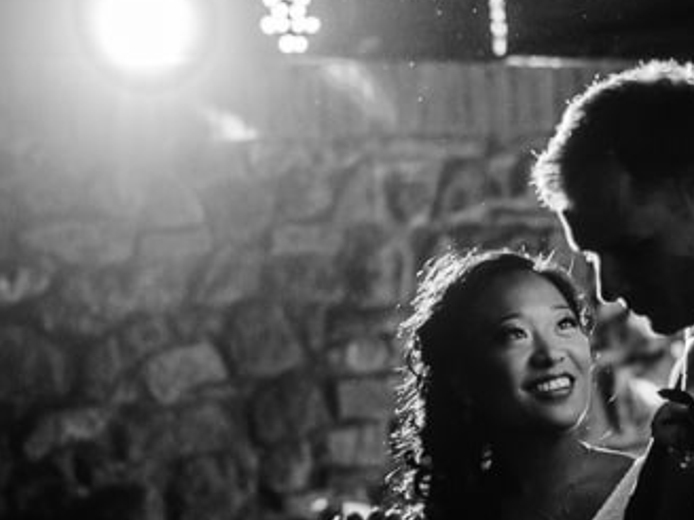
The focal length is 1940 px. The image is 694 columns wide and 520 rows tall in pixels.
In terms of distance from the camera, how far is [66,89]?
4952 mm

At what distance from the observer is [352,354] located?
17.2 ft

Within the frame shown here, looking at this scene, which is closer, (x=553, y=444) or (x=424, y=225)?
(x=553, y=444)

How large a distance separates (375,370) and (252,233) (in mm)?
506

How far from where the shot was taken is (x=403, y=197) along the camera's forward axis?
5348mm

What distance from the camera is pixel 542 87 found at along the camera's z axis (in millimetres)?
5479

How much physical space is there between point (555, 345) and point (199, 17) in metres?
1.87

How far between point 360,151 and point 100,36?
2.58 ft

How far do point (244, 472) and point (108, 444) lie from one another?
376 mm

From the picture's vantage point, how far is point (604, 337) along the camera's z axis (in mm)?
5566

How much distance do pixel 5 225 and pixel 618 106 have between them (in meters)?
2.38

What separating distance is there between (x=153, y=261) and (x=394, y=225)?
704mm

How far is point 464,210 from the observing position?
5414 mm

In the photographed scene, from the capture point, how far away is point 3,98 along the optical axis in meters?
4.89

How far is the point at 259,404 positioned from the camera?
5149 millimetres

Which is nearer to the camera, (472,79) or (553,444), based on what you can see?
(553,444)

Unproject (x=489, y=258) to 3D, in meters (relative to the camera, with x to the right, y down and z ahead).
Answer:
(0.27, 0.00, 3.71)

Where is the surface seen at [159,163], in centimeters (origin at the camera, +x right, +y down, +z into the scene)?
(-48, -25, 504)

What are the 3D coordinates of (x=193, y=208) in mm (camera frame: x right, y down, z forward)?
(-396, -134, 5084)

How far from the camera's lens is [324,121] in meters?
5.23
